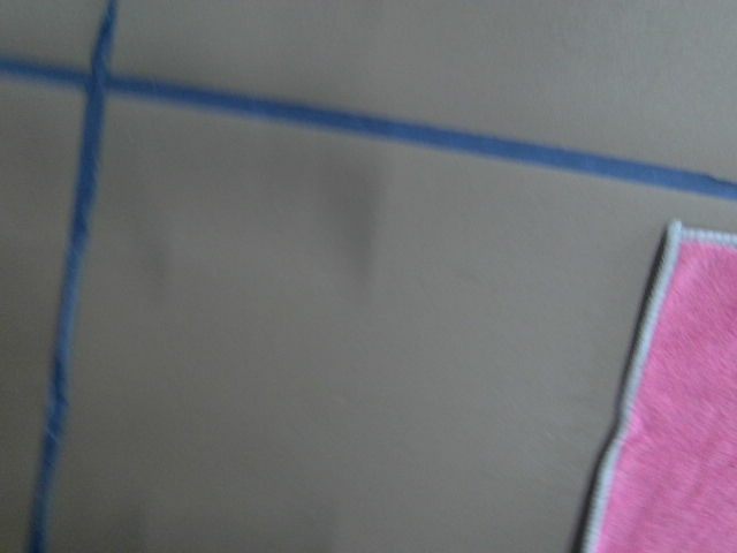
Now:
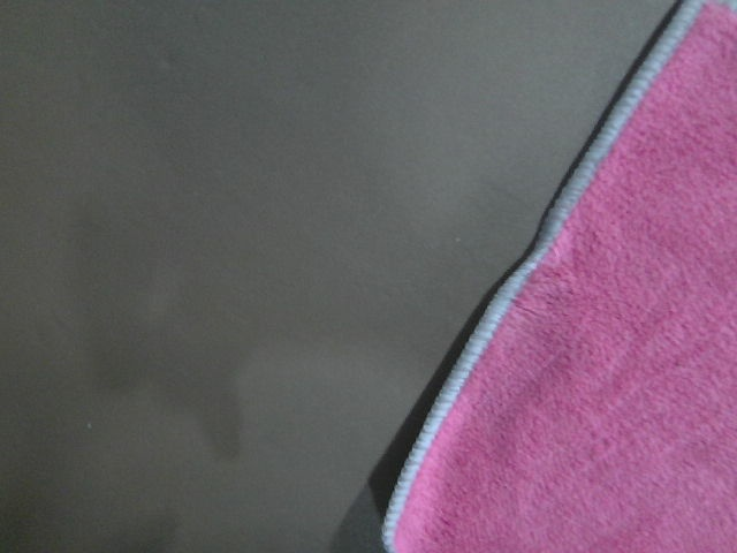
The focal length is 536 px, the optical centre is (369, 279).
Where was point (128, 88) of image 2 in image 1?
[251, 309]
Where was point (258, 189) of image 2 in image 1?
[357, 357]
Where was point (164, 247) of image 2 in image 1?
[301, 410]
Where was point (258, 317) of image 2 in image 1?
[377, 442]
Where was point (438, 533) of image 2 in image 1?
out of view
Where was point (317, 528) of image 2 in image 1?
out of view
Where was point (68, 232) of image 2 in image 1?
[234, 415]
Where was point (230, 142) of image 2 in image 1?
[330, 329]
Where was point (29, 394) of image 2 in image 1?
[233, 528]
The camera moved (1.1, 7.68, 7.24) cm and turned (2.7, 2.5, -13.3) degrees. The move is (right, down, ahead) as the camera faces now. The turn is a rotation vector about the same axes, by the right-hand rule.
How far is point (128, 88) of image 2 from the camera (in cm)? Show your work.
In image 1: (251, 309)
Lens distortion: small
With the camera's turn undone = (251, 309) rotated by (-2.7, -2.5, 13.3) degrees = (219, 304)
Shift in y = 304 - 88 = 216 px
Pixels from centre = 304 - 279 = 25 px
Depth = (focal length · move down - pixels from centre · move ahead) / shift = (536 · 7.68 - 25 · 7.24) / 216 = (4116.48 - 181) / 216 = 3935.48 / 216 = 18.2 cm
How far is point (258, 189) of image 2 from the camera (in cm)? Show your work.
In image 1: (357, 357)
Lens distortion: small
With the camera's turn undone = (357, 357) rotated by (-2.7, -2.5, 13.3) degrees = (313, 375)
Shift in y = 375 - 189 = 186 px
Pixels from centre = 375 - 279 = 96 px
Depth = (focal length · move down - pixels from centre · move ahead) / shift = (536 · 7.68 - 96 · 7.24) / 186 = (4116.48 - 695.04) / 186 = 3421.44 / 186 = 18.4 cm
